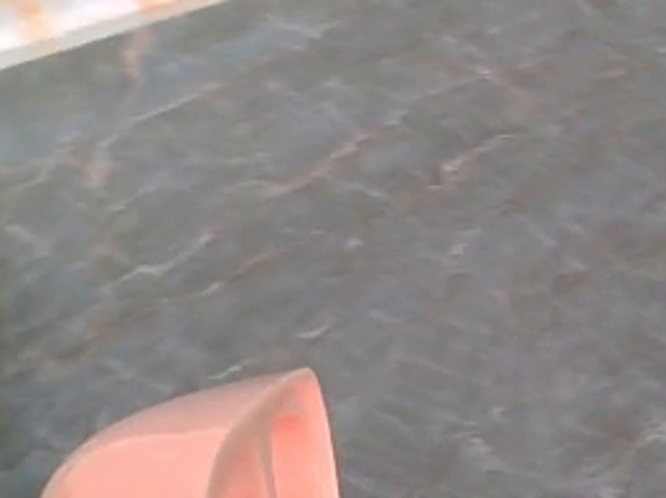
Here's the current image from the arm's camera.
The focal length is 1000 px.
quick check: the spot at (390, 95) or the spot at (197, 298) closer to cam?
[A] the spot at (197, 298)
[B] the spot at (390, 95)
A
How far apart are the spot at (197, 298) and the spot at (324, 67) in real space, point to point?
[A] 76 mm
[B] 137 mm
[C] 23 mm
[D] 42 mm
B
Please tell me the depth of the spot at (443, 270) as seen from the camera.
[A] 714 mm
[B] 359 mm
B
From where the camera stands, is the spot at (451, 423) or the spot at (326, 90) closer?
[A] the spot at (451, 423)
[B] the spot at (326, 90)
A
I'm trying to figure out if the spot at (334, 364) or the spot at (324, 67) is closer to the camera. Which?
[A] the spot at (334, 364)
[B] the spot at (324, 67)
A
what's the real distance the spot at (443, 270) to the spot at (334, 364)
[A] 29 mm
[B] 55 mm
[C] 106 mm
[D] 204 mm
B
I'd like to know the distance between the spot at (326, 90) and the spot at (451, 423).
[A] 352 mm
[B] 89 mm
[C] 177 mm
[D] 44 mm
C
